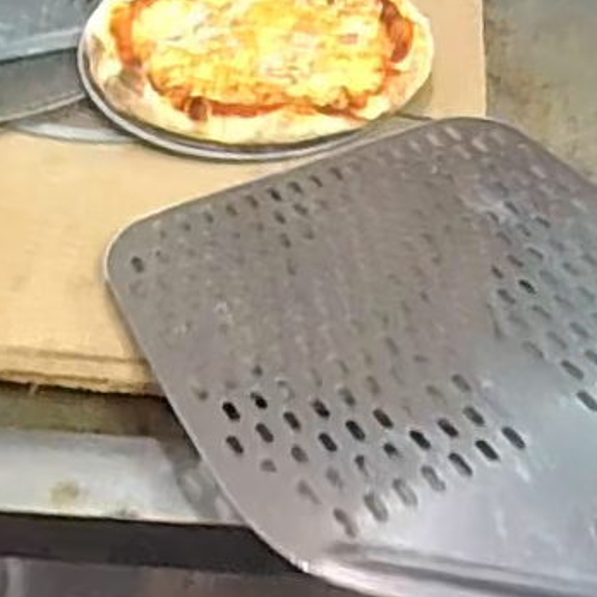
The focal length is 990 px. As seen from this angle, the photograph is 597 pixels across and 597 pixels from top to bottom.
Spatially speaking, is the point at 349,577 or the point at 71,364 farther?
the point at 71,364

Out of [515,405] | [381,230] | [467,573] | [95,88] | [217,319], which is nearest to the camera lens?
[467,573]

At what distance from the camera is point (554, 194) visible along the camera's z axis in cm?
59.7

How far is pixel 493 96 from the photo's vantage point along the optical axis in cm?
71.7

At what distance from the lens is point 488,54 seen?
76.4 centimetres

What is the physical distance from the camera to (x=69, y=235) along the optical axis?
0.592 metres

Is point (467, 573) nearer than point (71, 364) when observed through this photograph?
Yes

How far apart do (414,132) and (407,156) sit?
2.6 cm

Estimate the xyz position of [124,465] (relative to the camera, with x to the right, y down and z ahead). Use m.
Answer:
(-0.091, 0.088, 0.532)

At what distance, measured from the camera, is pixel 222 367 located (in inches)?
19.60

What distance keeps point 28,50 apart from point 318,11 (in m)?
0.213

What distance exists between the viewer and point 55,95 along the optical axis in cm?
70.3

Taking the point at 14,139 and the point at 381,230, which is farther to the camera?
the point at 14,139

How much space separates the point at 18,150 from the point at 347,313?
27.3cm

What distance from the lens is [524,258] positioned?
55.4 cm

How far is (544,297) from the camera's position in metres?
0.527

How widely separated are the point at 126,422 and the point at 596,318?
257mm

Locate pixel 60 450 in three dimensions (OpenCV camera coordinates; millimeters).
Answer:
(-126, 80, 540)

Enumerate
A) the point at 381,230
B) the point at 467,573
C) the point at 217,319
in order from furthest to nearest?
the point at 381,230, the point at 217,319, the point at 467,573

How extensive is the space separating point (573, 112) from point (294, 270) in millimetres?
281

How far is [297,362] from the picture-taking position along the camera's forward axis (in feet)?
1.654

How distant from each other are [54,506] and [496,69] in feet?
1.500

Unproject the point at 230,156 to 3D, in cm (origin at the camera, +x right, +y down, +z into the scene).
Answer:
(-4.3, -9.1, 63.4)
